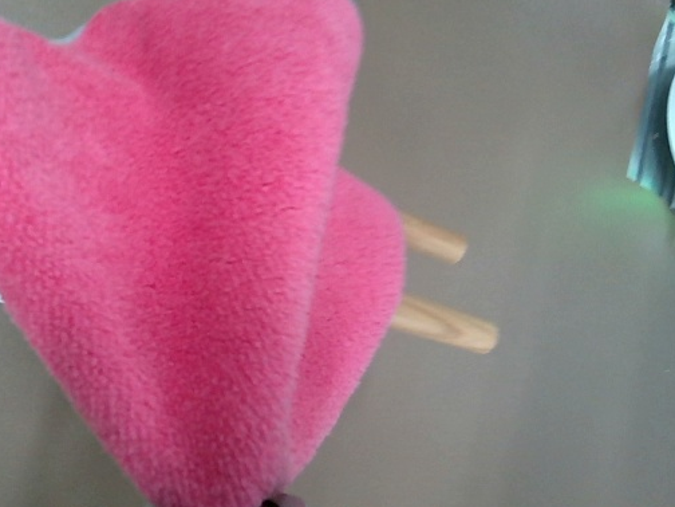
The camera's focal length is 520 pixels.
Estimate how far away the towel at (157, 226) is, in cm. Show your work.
True size ≈ 10.1 cm
Edge pixels: (14, 322), (349, 99)
Size in the image = √((349 − 14)² + (322 − 99)²) = 402 px
Depth = focal length × true size ÷ size in the image = 520 × 10.1 ÷ 402 = 13.1 cm
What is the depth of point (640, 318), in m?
0.467
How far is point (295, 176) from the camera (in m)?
0.130
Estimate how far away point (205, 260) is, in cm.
12.5
